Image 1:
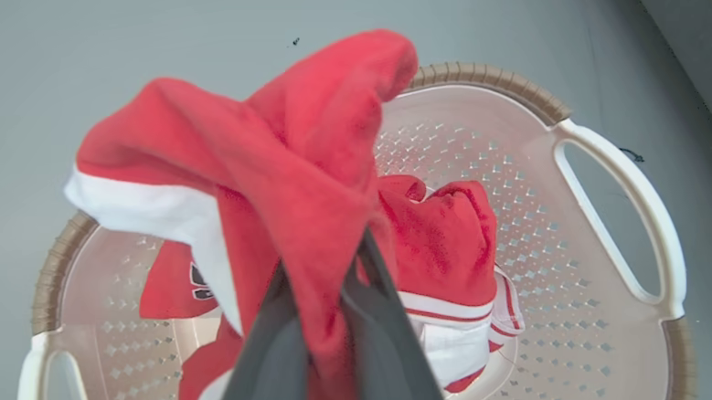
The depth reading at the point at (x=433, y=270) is 27 cm.
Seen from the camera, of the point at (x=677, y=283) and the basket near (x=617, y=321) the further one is the basket near (x=617, y=321).
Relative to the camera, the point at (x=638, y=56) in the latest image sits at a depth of 45 cm.
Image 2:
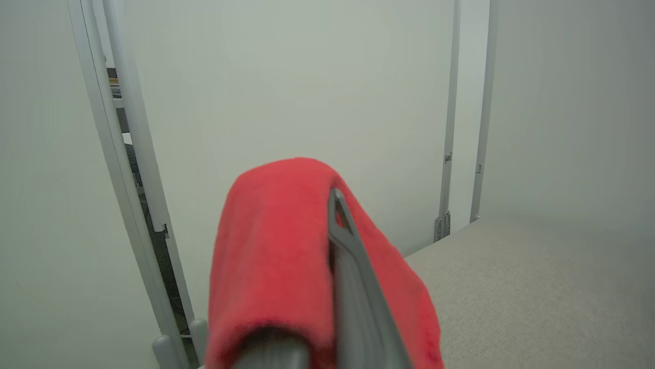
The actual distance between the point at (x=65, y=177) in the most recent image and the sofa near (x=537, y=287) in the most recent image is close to 88 cm.
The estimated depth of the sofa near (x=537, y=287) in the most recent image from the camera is 46 cm.
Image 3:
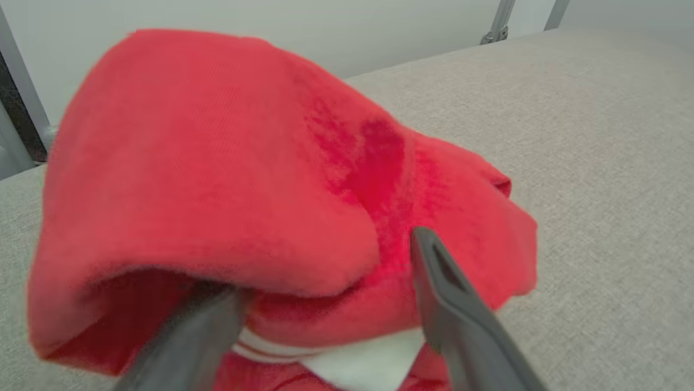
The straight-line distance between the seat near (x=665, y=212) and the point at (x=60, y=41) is 64 cm.
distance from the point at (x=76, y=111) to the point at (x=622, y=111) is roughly 48 cm
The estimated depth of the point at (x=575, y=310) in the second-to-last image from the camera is 40 cm.
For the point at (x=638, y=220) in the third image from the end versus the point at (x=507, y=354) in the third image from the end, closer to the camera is the point at (x=507, y=354) in the third image from the end.
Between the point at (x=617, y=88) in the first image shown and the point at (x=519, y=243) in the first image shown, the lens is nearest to the point at (x=519, y=243) in the first image shown.
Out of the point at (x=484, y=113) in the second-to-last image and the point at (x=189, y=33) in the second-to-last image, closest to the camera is the point at (x=189, y=33) in the second-to-last image.
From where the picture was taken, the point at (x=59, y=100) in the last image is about 50 cm away.
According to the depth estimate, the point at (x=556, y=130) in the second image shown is 73 cm from the camera.
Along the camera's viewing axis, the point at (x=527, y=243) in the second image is 62 cm out.
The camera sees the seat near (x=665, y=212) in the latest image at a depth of 29 cm.
